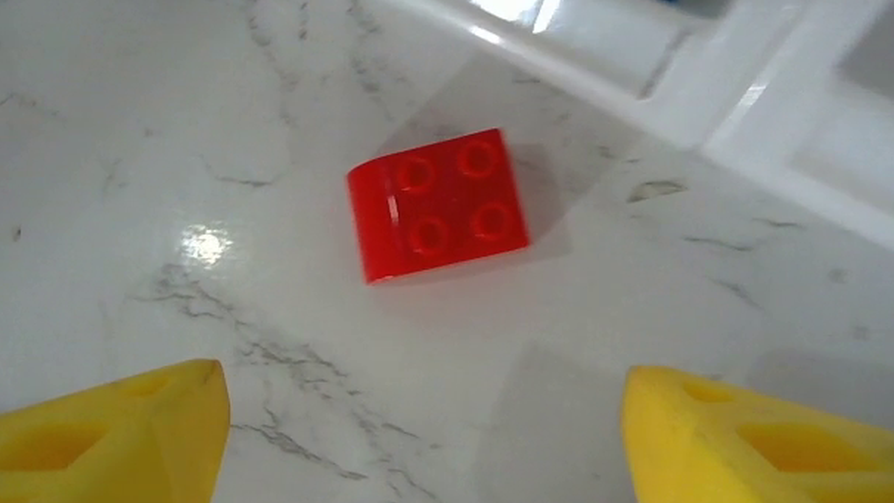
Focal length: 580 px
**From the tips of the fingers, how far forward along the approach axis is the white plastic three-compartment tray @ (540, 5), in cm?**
6.6 cm

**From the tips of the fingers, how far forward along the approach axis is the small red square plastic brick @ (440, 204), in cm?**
5.9 cm

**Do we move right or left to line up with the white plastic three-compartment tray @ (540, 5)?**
Right

